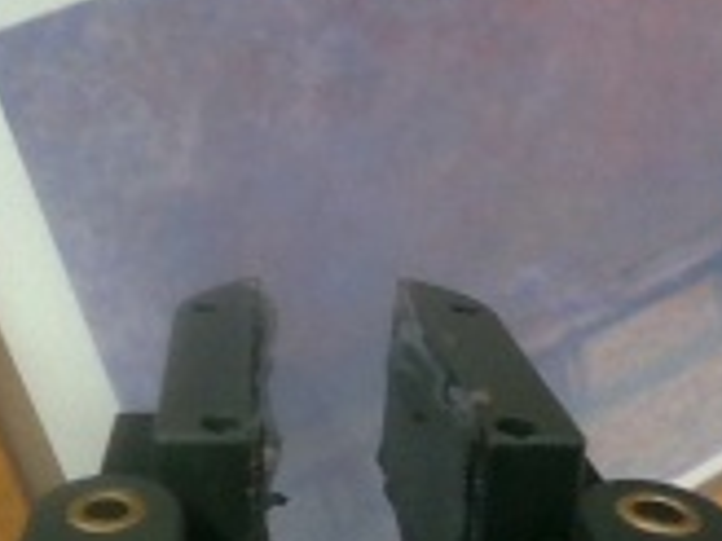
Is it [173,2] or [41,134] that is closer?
[41,134]

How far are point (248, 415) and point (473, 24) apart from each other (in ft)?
0.214

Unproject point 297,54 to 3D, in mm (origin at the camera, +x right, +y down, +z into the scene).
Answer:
(-8, -25, 111)

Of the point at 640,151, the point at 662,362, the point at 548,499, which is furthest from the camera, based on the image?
the point at 662,362

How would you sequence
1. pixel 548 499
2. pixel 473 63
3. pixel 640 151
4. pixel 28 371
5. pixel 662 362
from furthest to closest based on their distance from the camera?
pixel 662 362
pixel 640 151
pixel 473 63
pixel 28 371
pixel 548 499

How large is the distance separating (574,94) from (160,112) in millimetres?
68

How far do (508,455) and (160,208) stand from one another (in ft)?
0.153

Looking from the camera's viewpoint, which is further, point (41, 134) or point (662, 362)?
point (662, 362)

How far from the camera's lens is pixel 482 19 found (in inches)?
4.84

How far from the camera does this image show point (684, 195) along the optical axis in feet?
0.566

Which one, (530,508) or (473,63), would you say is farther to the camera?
(473,63)

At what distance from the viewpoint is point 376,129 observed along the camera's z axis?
0.120 meters

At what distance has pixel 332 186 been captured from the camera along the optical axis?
0.118m

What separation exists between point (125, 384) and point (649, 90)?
0.093 meters

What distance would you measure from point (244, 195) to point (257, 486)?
0.040m

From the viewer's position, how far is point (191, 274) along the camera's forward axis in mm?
109

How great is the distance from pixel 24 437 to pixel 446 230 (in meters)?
0.065

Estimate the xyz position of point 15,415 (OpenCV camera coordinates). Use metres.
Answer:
(-0.038, 0.016, 0.100)

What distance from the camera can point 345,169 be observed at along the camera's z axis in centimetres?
11.9

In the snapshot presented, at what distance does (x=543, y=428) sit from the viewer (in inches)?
3.11

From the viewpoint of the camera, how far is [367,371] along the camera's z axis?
13.8cm

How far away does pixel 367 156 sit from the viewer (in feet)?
0.396

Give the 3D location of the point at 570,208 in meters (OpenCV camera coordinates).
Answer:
(0.032, -0.009, 0.155)
